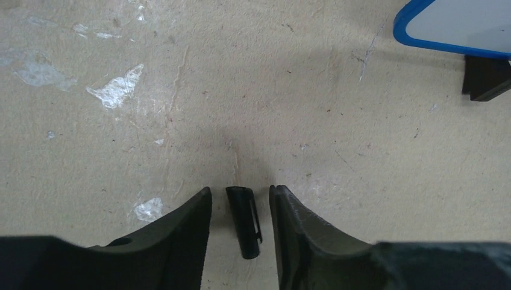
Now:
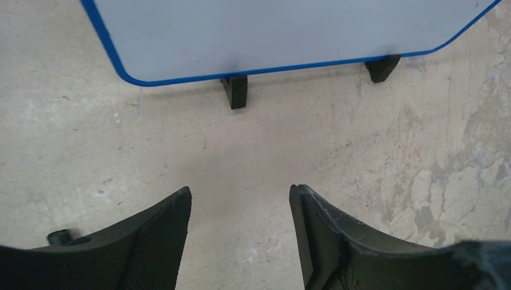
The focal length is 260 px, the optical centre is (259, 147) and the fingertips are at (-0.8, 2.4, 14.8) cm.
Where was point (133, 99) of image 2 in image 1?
[361, 52]
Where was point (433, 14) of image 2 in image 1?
out of view
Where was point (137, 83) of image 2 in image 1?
[398, 37]
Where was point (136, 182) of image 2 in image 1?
[333, 155]
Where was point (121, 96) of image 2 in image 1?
[349, 44]
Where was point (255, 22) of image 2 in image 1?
out of view
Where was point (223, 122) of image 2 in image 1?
[445, 111]
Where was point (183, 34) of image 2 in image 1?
out of view
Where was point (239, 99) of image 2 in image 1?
[497, 92]
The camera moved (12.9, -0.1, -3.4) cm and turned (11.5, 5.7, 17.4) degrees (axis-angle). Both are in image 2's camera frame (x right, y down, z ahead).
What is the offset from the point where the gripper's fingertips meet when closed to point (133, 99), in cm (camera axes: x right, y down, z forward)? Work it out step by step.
Match in image 1: (361, 52)
Lens distortion: small
Without the rotation = (361, 52) rotated by (-11.5, -5.7, -17.4) degrees = (305, 89)
Parallax in x = 305 − 133 = 172 px
Pixels from centre = 305 − 259 = 46 px
Depth = (focal length × move right − pixels from centre × move ahead) ÷ parallax = (260 × 12.9 − 46 × (-3.4)) ÷ 172 = (3354 − (-156.4)) ÷ 172 = 3510.4 ÷ 172 = 20.4 cm
Right of the camera = (x − centre x) × depth ÷ focal length = (133 − 259) × 20.4 ÷ 260 = -9.9 cm
Down from the camera = (y − centre y) × depth ÷ focal length = (99 − 147) × 20.4 ÷ 260 = -3.8 cm
From the fingertips = (right, down, depth) − fingertips = (-9.9, -3.8, 20.4) − (-0.8, 2.4, 14.8) = (-9.1, -6.2, 5.6) cm
Is that point where the fingertips would close? no
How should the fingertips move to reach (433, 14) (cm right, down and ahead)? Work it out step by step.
Match in image 1: out of view, so can't triangulate
Estimated depth ≈ 20.2 cm
Right of the camera ≈ 13.7 cm
Down from the camera ≈ -10.4 cm
From the fingertips = (right, down, depth) − fingertips = (13.7, -10.4, 20.2) − (-0.8, 2.4, 14.8) = (14.5, -12.8, 5.4) cm
Is that point where the fingertips would close? no
